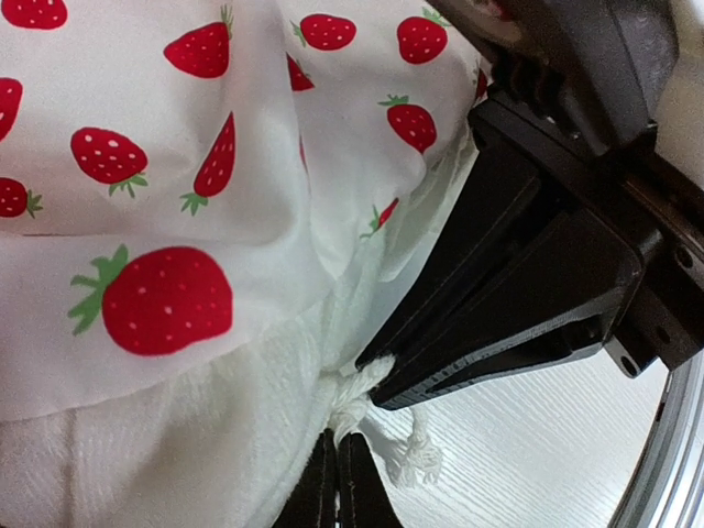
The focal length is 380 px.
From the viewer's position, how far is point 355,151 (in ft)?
0.27

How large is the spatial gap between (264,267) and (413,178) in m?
0.04

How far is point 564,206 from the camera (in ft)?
0.28

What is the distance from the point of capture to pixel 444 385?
0.353ft

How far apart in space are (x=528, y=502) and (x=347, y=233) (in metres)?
0.19

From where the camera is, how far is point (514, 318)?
81 millimetres

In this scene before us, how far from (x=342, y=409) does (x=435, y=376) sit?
2.6cm

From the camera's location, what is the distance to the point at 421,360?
96 mm

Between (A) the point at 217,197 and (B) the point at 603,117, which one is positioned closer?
(B) the point at 603,117

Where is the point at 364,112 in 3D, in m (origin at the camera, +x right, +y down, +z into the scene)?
(0.006, -0.036, 0.089)

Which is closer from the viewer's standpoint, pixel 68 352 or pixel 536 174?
pixel 68 352

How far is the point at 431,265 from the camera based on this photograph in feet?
0.32

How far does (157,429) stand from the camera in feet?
0.22

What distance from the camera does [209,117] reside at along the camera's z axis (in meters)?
0.07

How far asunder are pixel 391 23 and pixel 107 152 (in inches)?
3.48

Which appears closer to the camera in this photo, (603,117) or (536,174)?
(603,117)

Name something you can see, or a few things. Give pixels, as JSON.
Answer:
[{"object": "heaped white strawberry-print duvet", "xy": [166, 220]}, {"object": "white braided cord", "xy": [354, 394]}]

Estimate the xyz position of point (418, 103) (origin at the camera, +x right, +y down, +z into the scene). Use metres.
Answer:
(0.022, -0.043, 0.098)
